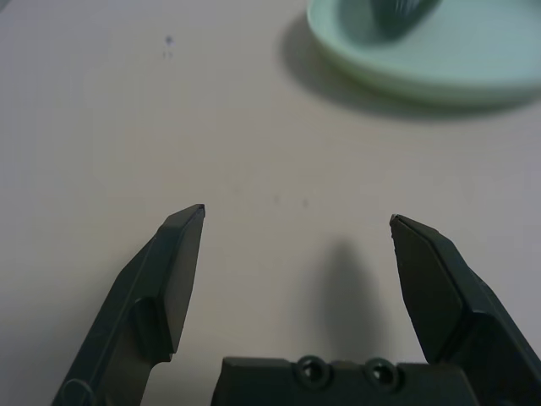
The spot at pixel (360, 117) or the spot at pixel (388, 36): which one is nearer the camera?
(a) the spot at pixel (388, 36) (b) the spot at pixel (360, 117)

(b)

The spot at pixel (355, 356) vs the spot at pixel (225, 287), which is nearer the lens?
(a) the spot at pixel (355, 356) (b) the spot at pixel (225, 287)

(a)

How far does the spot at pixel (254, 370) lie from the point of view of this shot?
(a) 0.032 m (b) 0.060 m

(b)

